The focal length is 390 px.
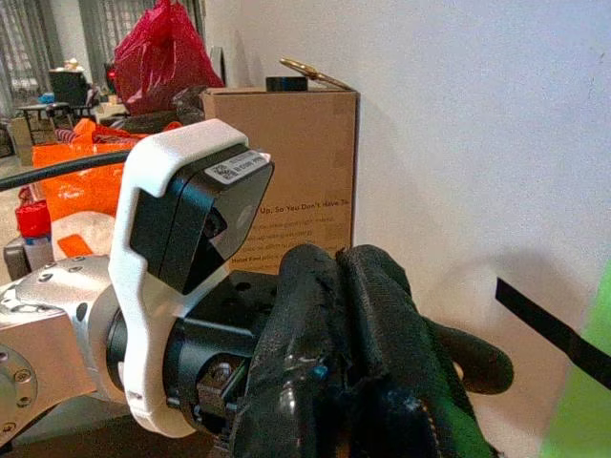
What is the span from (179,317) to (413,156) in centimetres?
30.6

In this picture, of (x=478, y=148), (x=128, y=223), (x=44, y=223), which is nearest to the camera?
(x=128, y=223)

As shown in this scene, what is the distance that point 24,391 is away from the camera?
15.6cm

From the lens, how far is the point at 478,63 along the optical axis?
0.28 meters

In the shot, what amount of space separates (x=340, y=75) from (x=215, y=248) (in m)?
0.46

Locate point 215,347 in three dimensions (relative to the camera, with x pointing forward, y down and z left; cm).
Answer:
(12.5, 4.1, 2.9)

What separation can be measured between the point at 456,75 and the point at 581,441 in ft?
0.87

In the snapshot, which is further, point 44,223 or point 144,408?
point 44,223

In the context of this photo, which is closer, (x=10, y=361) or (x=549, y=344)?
(x=10, y=361)

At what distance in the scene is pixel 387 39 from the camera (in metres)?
0.41

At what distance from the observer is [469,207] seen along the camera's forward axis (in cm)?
30.7

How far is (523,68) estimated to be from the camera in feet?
0.81

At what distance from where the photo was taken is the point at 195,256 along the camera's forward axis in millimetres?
113

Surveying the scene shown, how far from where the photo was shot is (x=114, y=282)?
122 mm

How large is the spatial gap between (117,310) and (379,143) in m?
0.36

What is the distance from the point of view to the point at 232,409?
115 mm

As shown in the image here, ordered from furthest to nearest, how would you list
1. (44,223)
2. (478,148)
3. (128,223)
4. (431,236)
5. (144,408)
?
(44,223) → (431,236) → (478,148) → (144,408) → (128,223)

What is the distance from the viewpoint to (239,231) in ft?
0.46

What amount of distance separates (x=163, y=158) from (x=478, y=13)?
27.7 cm

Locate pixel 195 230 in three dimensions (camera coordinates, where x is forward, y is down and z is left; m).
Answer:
(0.108, 0.002, 0.030)

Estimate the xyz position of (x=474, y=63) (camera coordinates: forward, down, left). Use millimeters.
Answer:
(288, -121, -129)

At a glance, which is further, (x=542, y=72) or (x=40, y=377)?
(x=542, y=72)

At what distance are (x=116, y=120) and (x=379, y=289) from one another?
96.8 centimetres
